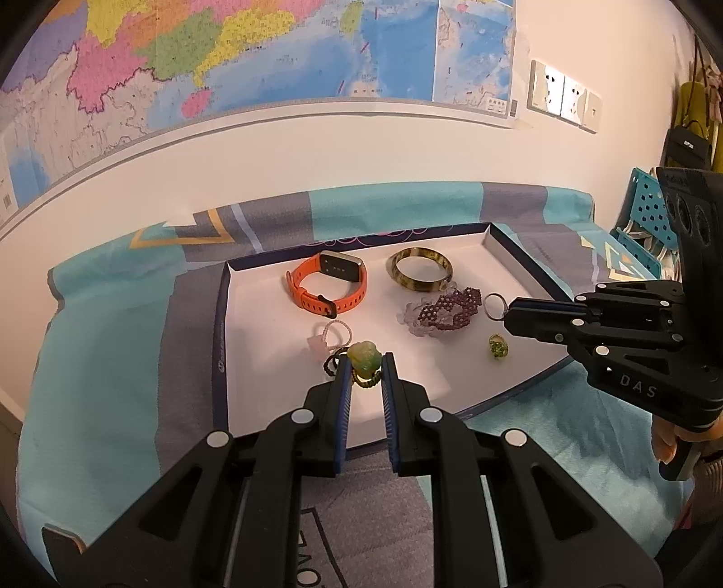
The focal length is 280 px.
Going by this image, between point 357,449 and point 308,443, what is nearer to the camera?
point 308,443

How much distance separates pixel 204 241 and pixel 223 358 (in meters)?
0.186

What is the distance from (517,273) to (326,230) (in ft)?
0.748

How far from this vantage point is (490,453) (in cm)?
6.5

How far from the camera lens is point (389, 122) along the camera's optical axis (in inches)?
11.33

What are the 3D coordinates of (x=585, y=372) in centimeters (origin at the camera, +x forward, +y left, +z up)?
(18.3, -19.8, -7.2)

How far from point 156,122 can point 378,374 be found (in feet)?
1.079

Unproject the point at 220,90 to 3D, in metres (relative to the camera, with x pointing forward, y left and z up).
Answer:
(0.204, 0.149, 0.209)

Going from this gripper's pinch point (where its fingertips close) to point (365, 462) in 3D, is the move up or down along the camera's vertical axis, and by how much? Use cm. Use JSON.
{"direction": "down", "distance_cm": 6.8}

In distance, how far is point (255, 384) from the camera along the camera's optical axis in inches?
7.01

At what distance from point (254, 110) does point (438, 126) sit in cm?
22.6

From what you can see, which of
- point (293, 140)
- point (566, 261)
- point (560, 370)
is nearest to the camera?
point (560, 370)

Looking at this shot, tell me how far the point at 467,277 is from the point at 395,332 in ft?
0.351

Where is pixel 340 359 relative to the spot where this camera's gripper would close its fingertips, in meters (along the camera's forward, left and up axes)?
(-0.014, 0.010, 0.006)

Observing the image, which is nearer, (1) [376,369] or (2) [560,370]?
(1) [376,369]

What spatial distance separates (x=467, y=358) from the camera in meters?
0.200

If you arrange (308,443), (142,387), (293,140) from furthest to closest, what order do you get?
1. (293,140)
2. (142,387)
3. (308,443)

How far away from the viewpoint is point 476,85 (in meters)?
0.273

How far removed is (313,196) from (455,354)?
0.232m

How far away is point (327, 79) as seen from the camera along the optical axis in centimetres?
23.4

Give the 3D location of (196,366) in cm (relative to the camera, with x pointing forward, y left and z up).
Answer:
(18.3, 13.0, -5.8)

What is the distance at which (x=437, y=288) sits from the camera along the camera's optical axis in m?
0.248

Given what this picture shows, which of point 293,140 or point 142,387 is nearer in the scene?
point 142,387

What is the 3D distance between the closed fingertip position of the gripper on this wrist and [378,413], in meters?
0.058

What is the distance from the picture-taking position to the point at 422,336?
214 mm

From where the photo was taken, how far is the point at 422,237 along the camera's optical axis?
0.285 metres

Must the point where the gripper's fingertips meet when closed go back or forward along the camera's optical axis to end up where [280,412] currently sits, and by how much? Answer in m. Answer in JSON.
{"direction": "forward", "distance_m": 0.034}
